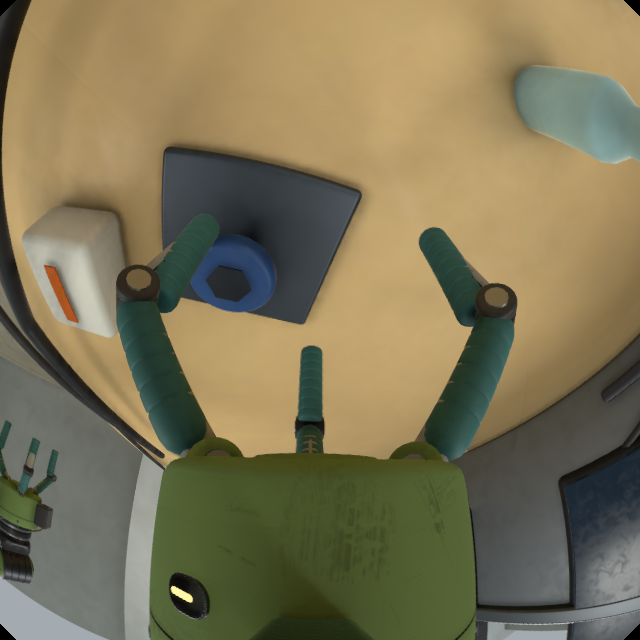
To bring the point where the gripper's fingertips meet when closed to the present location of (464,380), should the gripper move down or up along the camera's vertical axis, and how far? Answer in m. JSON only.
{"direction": "down", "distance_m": 0.035}

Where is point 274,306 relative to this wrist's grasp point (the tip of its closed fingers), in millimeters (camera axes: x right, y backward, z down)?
(-34, -80, 9)

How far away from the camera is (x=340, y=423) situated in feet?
1.381

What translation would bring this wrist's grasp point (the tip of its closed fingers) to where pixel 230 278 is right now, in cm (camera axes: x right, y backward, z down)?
(-4.8, -1.2, -0.3)

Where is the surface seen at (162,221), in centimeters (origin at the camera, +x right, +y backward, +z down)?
(-10.6, -14.9, -6.6)

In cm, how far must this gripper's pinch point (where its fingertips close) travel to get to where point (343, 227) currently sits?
5.0

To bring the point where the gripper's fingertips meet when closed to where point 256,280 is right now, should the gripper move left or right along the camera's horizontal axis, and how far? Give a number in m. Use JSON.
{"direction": "left", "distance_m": 0.034}

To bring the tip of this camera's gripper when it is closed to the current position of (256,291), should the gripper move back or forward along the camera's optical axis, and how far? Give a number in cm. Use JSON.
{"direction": "forward", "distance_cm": 2.3}

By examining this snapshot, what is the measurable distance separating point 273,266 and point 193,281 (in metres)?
0.050

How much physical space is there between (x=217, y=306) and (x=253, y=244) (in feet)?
0.165

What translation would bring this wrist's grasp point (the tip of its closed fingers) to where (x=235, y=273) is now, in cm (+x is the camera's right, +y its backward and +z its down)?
(-4.4, -1.0, -0.5)

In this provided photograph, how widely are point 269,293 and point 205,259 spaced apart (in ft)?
0.139

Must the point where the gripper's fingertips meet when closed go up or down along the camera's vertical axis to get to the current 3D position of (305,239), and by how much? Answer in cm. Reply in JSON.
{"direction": "up", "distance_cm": 3.1}

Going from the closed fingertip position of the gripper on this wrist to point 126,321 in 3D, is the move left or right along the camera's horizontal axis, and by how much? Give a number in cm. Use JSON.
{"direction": "left", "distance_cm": 5.0}

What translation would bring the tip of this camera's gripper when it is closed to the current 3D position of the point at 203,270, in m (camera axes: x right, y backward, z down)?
(-0.064, -0.011, -0.008)

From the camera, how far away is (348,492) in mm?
32

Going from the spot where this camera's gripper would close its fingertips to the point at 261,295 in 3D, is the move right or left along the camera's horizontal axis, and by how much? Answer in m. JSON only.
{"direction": "left", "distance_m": 0.033}

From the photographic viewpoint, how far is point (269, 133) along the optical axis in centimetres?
12.0

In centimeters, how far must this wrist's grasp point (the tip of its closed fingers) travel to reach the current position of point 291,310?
8.7

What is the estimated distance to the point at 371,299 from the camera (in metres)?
0.213
